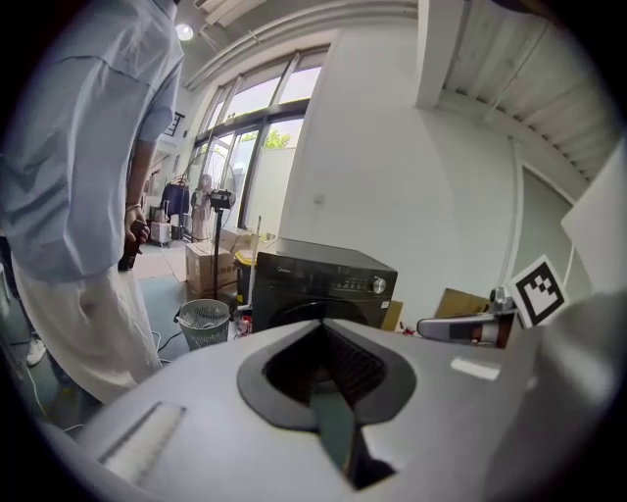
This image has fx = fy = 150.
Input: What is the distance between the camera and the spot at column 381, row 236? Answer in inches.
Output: approximately 47 inches
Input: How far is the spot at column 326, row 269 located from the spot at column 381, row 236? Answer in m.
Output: approximately 0.85 meters
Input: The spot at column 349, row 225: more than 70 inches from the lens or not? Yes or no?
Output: no
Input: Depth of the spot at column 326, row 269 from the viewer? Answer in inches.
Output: approximately 21 inches
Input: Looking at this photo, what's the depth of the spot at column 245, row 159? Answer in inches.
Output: approximately 83 inches
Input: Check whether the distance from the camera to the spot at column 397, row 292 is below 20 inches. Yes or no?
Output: no
